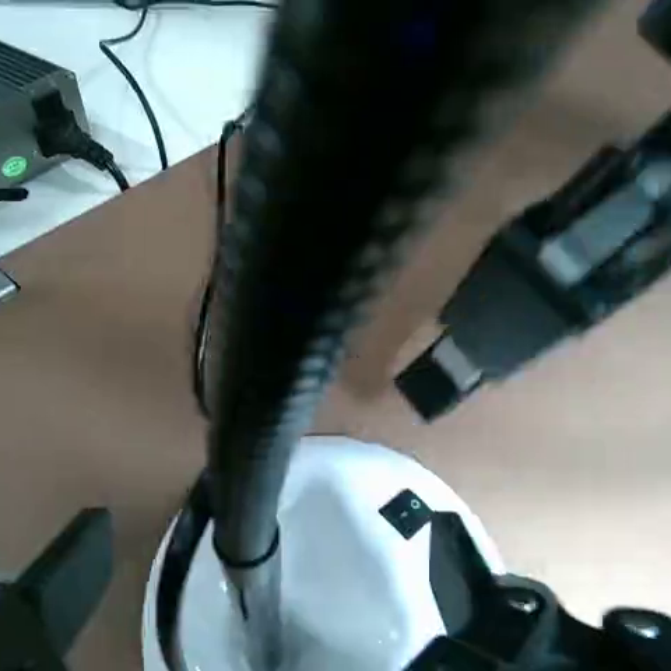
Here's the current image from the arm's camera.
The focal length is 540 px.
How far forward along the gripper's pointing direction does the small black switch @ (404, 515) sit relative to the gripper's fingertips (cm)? It's 6.3 centimeters.
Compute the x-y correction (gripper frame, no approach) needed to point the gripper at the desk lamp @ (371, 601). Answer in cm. Shift 3.3 centimeters right and 5.2 centimeters down.
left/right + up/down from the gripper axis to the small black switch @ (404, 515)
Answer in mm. You'd move 49 millimeters right and 27 millimeters down.
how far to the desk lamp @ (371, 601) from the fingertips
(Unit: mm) I'd put it at 74 millimeters.
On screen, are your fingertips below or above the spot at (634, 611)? In the frame, the fingertips are above the spot at (634, 611).
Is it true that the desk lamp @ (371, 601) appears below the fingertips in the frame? Yes.
